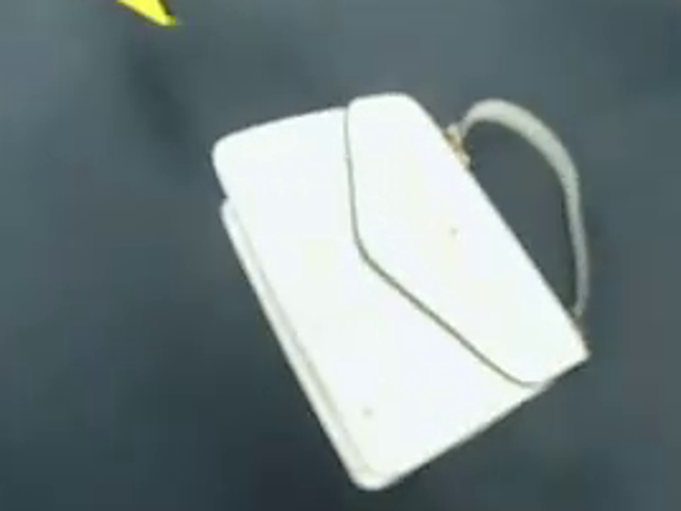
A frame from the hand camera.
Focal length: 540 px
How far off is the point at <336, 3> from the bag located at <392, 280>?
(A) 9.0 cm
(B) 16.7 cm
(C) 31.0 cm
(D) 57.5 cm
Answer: (C) 31.0 cm
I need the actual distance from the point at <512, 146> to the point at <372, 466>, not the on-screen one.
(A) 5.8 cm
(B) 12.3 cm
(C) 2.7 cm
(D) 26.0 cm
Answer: (D) 26.0 cm
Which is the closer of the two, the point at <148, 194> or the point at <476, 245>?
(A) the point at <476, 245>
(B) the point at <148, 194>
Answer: (A) the point at <476, 245>
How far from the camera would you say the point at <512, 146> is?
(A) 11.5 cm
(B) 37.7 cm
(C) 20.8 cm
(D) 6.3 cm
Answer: (B) 37.7 cm
